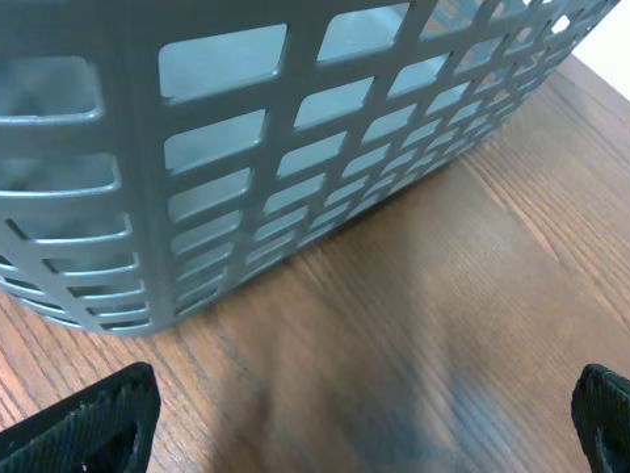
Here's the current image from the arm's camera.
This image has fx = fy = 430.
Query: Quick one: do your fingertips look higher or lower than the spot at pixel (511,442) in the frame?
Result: Higher.
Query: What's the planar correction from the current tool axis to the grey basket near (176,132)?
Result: Left: 3.7 cm; up: 5.4 cm.
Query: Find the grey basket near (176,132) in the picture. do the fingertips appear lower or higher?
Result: Lower.
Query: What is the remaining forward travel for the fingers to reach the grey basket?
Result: 1.4 cm.
